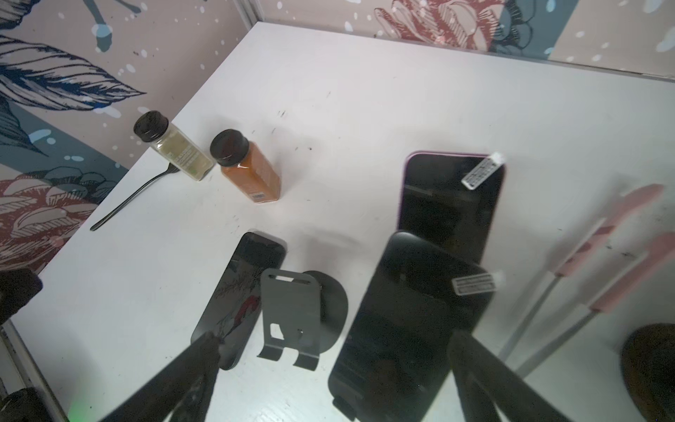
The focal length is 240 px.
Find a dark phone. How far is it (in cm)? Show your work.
Location: (446, 213)
Endpoints: (403, 187), (493, 213)
Span in the image = sqrt((493 - 403)^2 + (213 - 187)^2) = 94 px
Real span: about 6.9 cm
Depth = focal length * real span / span in the image = 240 * 6.9 / 94 = 17.6 cm
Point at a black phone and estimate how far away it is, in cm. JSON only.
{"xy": [390, 371], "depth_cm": 17.4}
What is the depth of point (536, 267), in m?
0.25
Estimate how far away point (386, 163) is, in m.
0.34
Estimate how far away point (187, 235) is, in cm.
36.7
